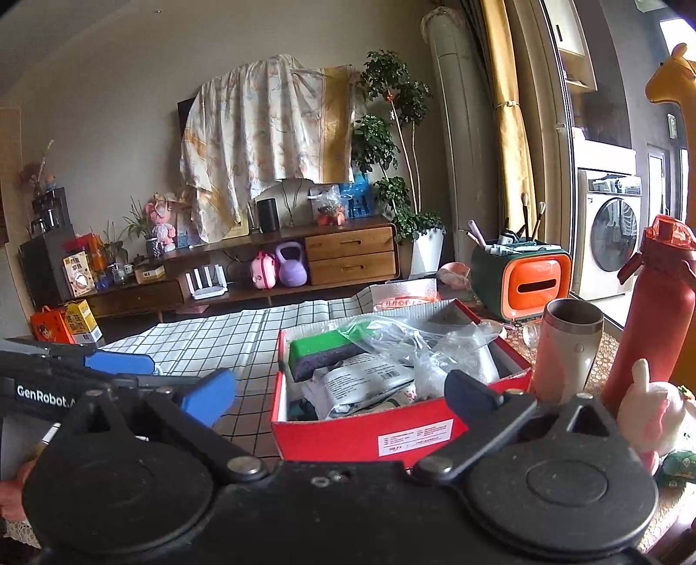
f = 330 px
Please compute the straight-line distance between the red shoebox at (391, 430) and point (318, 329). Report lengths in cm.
Approximately 20.9 cm.
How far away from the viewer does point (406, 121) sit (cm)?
Approximately 160.1 cm.
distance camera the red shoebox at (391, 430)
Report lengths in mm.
Approximately 278 mm.
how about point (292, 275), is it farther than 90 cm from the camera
Yep.
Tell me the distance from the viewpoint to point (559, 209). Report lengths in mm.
Approximately 1346 mm.
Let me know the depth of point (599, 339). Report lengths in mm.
Approximately 288 mm.
